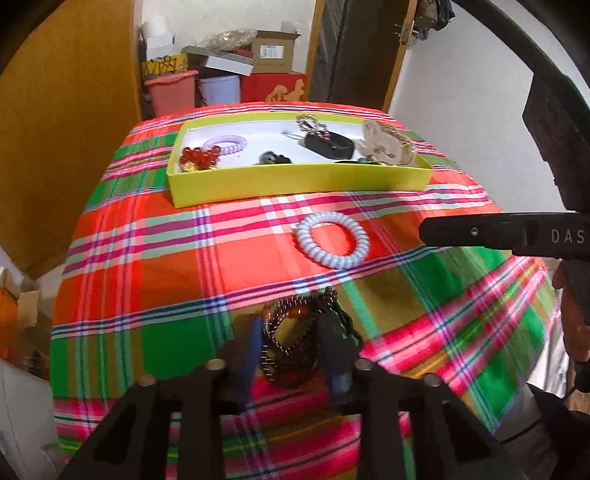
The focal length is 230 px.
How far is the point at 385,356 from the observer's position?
117 mm

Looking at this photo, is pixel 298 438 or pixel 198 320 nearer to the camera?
pixel 298 438

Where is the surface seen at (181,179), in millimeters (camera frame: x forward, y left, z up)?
(161, 87, 48)

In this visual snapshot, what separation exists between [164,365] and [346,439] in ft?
0.347

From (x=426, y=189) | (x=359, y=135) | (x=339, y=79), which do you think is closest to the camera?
(x=426, y=189)

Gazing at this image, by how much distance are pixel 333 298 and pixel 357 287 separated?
0.023 m

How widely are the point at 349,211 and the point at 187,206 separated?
0.459 feet

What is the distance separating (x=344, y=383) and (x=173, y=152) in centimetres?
22.2

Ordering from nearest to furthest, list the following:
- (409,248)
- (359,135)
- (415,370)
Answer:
(415,370) → (409,248) → (359,135)

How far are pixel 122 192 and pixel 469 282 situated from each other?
350 mm

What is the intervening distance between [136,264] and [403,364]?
0.191m

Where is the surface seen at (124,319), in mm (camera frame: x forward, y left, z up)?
(110, 108, -47)

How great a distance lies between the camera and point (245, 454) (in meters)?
0.074

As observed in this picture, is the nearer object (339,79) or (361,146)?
(361,146)

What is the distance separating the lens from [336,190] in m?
0.217

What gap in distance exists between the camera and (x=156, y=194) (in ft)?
0.621

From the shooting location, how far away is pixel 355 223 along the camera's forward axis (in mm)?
178

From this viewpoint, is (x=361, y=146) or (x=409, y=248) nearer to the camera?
(x=409, y=248)

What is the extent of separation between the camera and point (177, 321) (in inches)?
4.62

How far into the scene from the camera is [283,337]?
121 mm

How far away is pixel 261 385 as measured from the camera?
0.331 ft

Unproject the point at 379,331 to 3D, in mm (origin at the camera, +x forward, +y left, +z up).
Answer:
(128, -53, -56)

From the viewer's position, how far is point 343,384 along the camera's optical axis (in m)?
0.070
